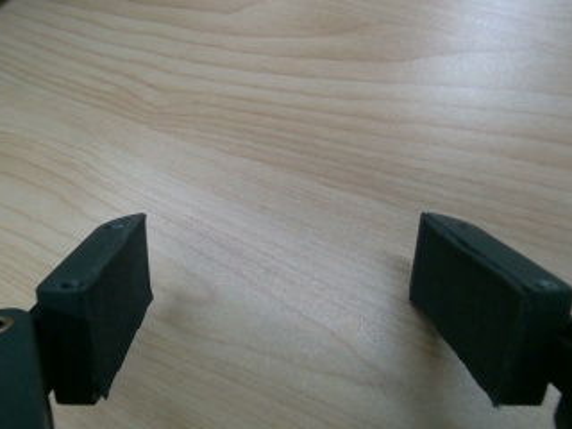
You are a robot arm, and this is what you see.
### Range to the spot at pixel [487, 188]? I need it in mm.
124 millimetres

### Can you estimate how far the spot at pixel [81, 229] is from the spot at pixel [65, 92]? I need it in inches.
2.7 inches

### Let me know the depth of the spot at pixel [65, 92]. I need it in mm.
153 millimetres

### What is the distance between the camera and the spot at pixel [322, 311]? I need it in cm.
10.5 centimetres

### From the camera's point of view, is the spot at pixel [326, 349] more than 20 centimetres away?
no

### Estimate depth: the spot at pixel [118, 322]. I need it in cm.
7.3 centimetres

